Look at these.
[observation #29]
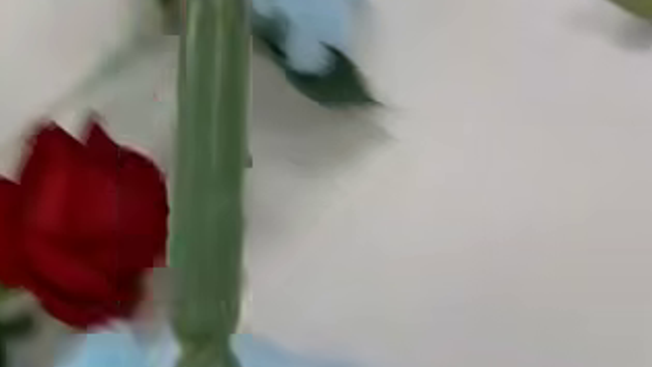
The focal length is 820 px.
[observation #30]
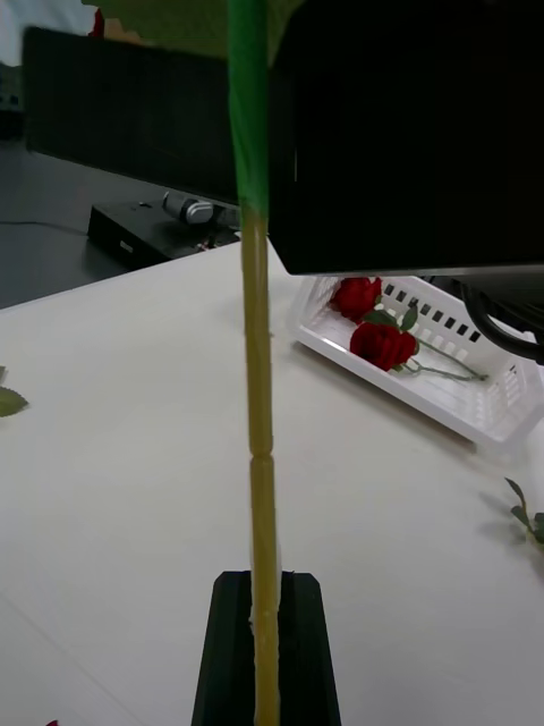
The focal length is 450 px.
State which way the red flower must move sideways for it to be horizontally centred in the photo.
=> left
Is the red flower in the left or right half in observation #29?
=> left
